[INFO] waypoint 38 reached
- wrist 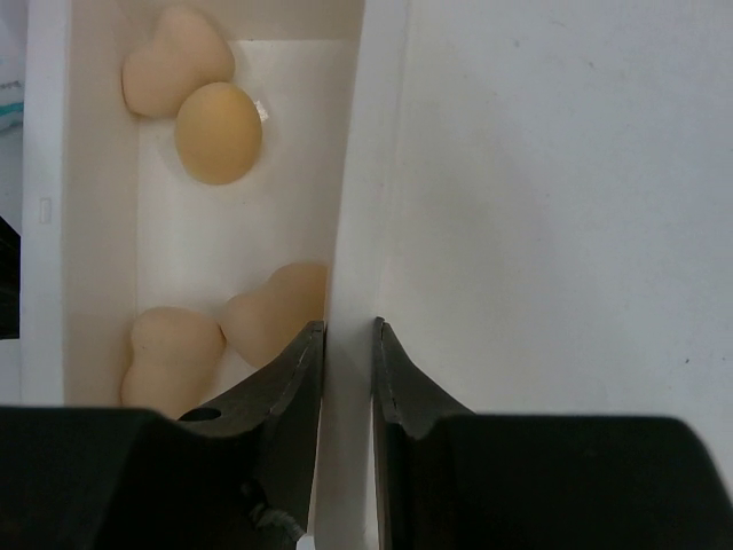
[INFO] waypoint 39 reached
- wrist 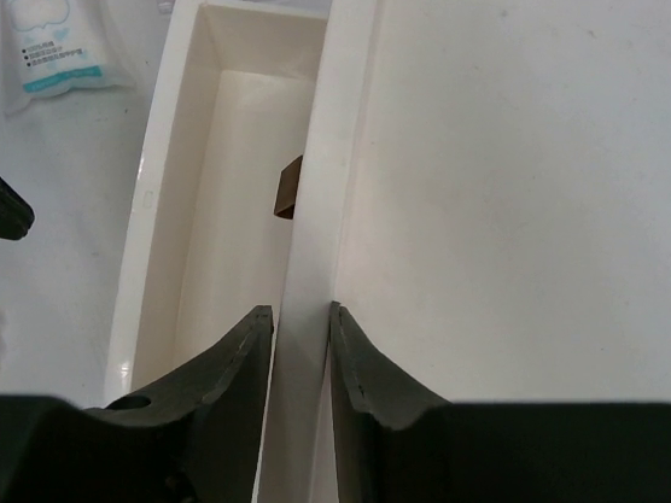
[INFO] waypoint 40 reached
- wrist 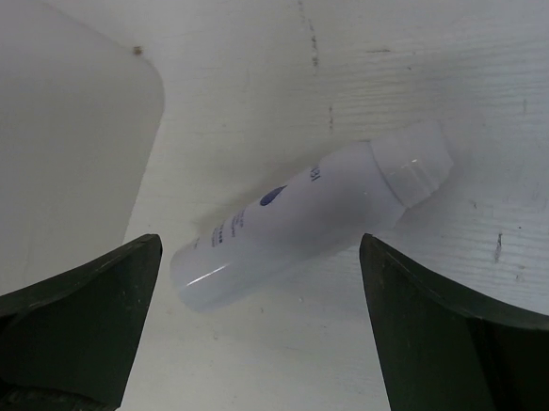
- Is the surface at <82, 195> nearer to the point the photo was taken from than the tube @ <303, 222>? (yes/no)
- No
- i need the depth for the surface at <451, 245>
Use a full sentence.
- From where the picture was taken, the surface at <451, 245> is about 7.3 inches away.
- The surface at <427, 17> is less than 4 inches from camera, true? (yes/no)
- No
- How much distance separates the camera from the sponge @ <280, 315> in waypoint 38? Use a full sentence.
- From where the picture was taken, the sponge @ <280, 315> in waypoint 38 is about 8.0 inches away.
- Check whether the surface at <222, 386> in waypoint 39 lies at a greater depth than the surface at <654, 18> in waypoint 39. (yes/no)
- No
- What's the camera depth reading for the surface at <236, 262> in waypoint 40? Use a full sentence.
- In camera coordinates, the surface at <236, 262> in waypoint 40 has a depth of 7.4 inches.
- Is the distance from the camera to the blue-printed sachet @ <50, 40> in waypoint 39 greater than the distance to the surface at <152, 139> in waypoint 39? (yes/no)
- Yes
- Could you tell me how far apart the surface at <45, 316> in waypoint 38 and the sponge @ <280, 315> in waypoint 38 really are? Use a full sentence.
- A string stretched from the surface at <45, 316> in waypoint 38 to the sponge @ <280, 315> in waypoint 38 would measure 3.6 inches.
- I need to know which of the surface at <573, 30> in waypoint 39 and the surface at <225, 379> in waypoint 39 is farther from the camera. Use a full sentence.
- Of the surface at <573, 30> in waypoint 39 and the surface at <225, 379> in waypoint 39, the more distant from the viewpoint is the surface at <573, 30> in waypoint 39.
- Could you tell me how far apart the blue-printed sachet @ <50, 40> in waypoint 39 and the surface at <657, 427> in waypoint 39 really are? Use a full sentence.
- From the blue-printed sachet @ <50, 40> in waypoint 39 to the surface at <657, 427> in waypoint 39 it is 17.8 inches.
